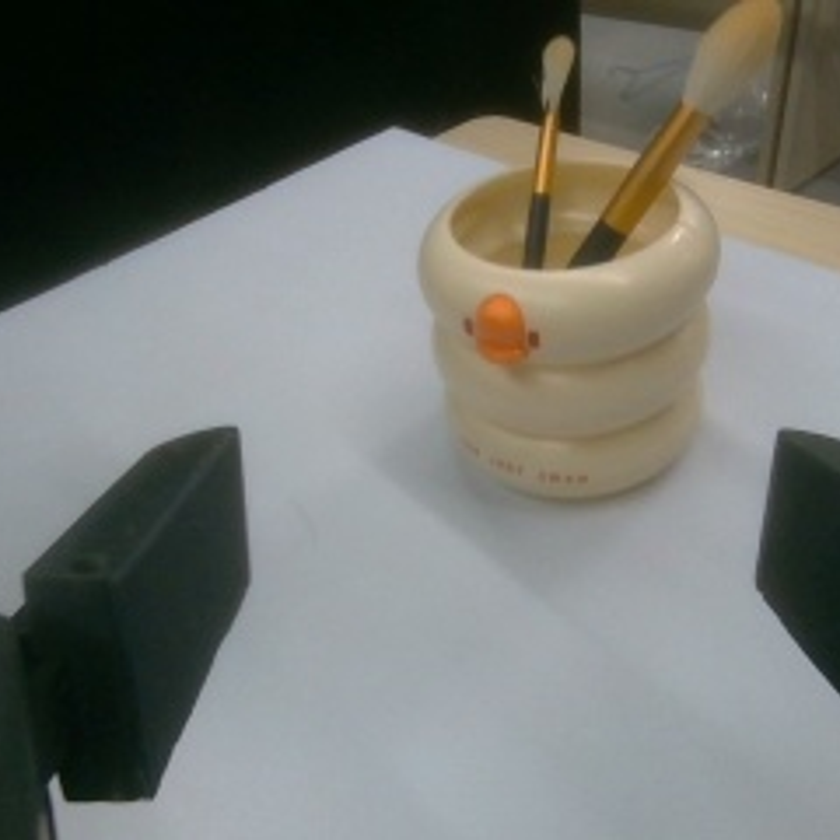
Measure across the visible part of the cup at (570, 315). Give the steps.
True span ≈ 12.7 cm
Edge pixels: (570, 162), (570, 495)
Span in the image = 495 - 162 = 333 px
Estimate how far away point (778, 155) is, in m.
1.688
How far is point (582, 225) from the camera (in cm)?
30.5
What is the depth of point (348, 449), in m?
0.333
